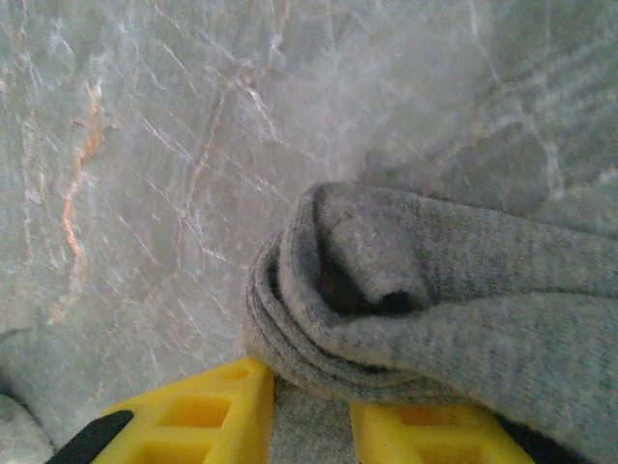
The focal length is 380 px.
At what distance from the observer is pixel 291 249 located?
3.14 inches

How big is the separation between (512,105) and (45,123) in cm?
15.5

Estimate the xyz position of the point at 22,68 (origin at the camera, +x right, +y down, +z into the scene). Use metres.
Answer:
(-0.103, -0.057, 0.133)

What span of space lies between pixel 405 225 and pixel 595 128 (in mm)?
34

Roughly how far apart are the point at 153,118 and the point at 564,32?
3.92 inches

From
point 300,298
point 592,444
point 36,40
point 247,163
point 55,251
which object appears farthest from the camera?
point 55,251

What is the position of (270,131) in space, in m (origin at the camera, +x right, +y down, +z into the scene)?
(-0.010, -0.023, 0.090)

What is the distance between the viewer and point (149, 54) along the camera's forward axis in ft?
0.328

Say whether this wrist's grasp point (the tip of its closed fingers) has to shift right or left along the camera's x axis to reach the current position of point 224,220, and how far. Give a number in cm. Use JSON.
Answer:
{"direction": "left", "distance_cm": 2.6}

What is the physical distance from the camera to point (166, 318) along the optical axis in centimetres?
15.2

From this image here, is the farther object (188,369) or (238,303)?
(188,369)

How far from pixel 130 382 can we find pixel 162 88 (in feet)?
0.541

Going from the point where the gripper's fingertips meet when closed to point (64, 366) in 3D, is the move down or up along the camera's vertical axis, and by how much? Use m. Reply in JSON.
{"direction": "down", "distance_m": 0.057}

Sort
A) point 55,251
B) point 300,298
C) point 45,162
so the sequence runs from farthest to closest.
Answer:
point 55,251
point 45,162
point 300,298

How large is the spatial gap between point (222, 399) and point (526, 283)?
0.059 meters

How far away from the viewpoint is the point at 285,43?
7.9 cm

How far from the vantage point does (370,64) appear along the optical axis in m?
0.072

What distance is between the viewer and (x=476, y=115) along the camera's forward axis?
6.7 centimetres

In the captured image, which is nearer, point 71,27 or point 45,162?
point 71,27

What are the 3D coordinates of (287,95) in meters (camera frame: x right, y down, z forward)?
(-0.006, -0.030, 0.084)

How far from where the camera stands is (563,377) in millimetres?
54

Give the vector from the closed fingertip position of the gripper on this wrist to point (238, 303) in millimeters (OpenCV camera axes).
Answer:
(-25, -11, 30)

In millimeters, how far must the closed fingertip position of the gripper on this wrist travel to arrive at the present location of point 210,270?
51

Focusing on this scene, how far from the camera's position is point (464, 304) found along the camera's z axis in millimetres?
66

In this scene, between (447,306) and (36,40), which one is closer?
(447,306)

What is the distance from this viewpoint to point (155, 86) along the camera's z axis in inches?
4.08

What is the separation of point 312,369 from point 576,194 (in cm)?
5.7
